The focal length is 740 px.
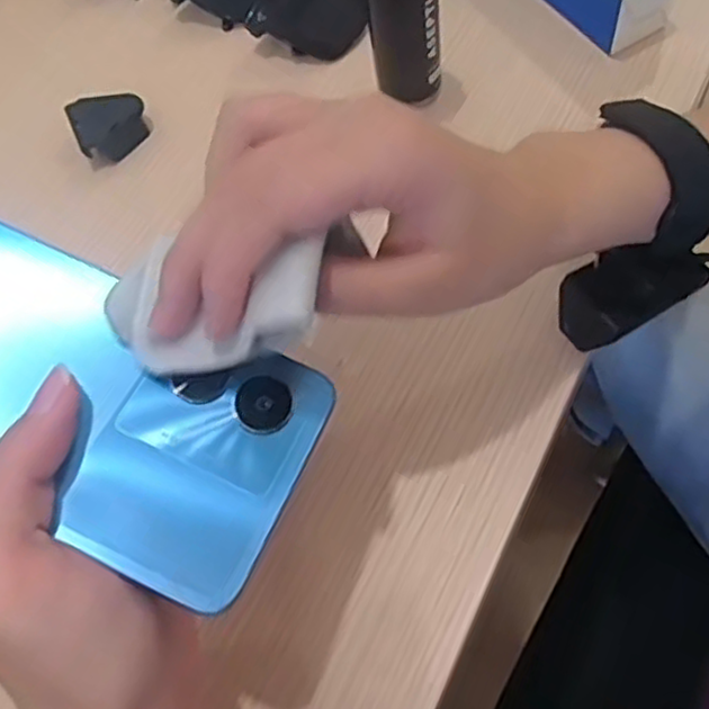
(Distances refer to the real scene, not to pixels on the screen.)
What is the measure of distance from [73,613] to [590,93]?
337 millimetres

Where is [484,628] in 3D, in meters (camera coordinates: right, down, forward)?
(0.169, 0.327, 1.001)

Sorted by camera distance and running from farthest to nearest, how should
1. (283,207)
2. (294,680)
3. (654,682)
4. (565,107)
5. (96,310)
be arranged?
1. (654,682)
2. (565,107)
3. (294,680)
4. (96,310)
5. (283,207)

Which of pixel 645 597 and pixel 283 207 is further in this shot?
pixel 645 597

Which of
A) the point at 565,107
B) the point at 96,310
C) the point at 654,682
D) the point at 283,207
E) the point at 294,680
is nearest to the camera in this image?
the point at 283,207

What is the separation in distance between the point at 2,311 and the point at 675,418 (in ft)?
1.645

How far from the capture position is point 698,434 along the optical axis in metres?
0.579

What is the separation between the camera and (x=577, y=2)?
1.255ft

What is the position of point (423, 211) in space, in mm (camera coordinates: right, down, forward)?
(22, -45, 223)

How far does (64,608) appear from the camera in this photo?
213 millimetres

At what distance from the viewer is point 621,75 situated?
0.389 m

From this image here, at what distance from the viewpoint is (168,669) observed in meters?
0.237

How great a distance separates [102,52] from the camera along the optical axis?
44.5 centimetres

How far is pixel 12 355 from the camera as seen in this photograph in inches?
9.78

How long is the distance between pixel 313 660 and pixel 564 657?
39.4cm

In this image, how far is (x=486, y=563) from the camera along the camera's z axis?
0.304m

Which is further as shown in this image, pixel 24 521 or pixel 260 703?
pixel 260 703

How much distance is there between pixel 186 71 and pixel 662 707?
557mm

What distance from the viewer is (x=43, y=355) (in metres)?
0.249

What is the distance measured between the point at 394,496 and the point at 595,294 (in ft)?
0.380

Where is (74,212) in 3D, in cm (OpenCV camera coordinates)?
(-14.2, -7.7, 39.3)

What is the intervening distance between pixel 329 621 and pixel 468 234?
15.8 centimetres
